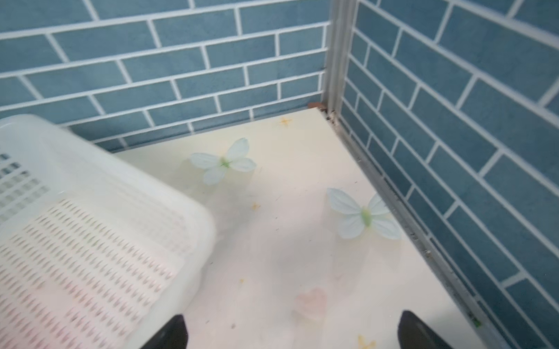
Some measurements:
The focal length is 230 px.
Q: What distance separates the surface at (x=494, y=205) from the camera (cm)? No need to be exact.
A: 24 cm
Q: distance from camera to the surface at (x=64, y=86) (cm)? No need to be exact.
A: 38 cm
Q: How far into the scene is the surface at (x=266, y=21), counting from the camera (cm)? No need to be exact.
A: 38 cm
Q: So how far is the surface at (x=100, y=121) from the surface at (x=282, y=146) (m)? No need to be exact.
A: 0.32 m
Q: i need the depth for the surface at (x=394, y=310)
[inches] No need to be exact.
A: 10 in
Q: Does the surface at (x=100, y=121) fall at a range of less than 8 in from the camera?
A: no
